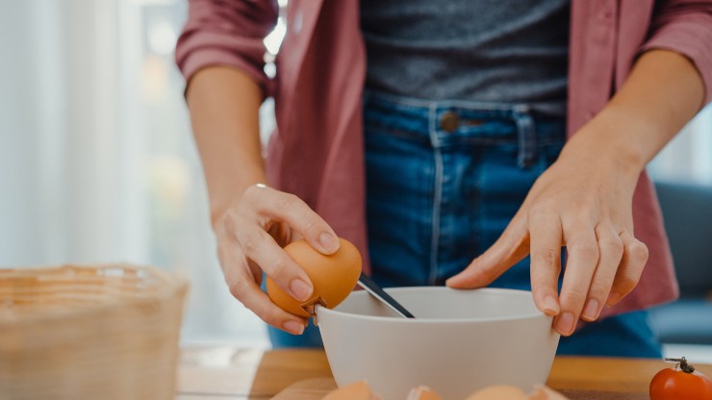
Operator: Can you estimate how far the bowl rim at <436, 321> is from the belt loop at <525, 137>?
Robot: 0.296 m
Operator: Give me the range from the camera to the bowl rim.
Robot: 0.610 m
Operator: From this vantage point, how far off is the belt loop?
Robot: 0.870 m
Operator: distance camera the brown egg at <320, 275>
Robot: 0.683 m
Operator: What depth does the camera see the point at <630, 140> at?
Robot: 0.759 m
Operator: What's the camera's distance to the point at <581, 170>?
Robot: 0.733 m
Operator: Less than 0.37 m between the lens and the point at <525, 154>? Return a boolean.
Robot: False
Operator: How far apart, point to point, are the point at <525, 154> and the brown egg at <320, 275>?
Robot: 0.251 m
